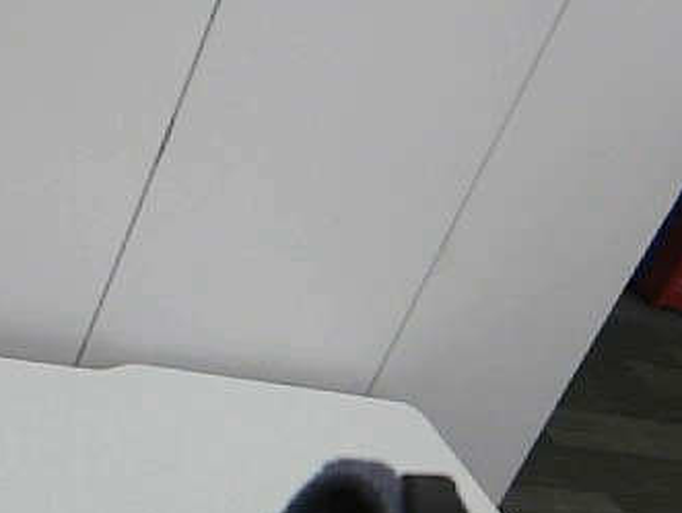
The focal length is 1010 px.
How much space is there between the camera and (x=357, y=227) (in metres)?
1.219

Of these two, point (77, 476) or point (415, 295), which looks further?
point (415, 295)

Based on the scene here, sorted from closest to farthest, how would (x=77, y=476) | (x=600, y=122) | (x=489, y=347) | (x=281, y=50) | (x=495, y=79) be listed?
(x=77, y=476), (x=281, y=50), (x=495, y=79), (x=600, y=122), (x=489, y=347)

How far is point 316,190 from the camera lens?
117.0 centimetres

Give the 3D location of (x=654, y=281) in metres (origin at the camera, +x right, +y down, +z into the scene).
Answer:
(1.575, 0.124, 5.052)

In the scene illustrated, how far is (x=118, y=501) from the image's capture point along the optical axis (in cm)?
90.6

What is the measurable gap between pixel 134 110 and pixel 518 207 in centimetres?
52.5

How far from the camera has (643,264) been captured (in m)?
5.102

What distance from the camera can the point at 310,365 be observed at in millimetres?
1297

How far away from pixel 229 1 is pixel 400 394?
0.612 m

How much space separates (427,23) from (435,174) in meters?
0.190

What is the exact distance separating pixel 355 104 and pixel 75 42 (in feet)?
1.012

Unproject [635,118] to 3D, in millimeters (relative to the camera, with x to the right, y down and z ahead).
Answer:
(387, -181, 1326)

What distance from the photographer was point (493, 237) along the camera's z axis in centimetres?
132.5

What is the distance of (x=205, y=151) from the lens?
1088mm

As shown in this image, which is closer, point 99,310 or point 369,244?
point 99,310

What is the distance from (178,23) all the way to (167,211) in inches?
7.99

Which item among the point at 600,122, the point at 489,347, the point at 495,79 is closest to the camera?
the point at 495,79

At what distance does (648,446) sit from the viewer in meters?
3.362

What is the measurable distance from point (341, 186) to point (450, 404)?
429 mm

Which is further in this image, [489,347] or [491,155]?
[489,347]

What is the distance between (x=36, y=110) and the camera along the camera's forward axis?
0.998 m

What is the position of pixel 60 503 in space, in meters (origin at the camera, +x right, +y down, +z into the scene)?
(-0.237, 0.210, 0.872)
